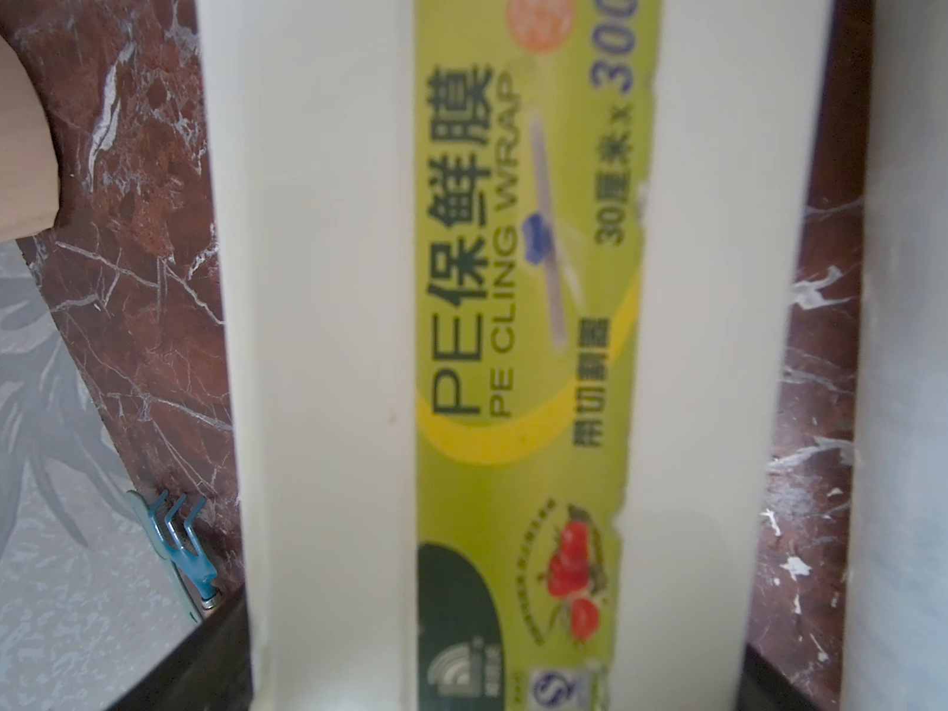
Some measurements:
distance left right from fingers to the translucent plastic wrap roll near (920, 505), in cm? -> right: 16.7
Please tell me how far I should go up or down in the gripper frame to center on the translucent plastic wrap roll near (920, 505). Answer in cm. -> down: 2.4
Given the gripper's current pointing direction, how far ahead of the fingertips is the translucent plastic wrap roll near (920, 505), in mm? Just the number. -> 50
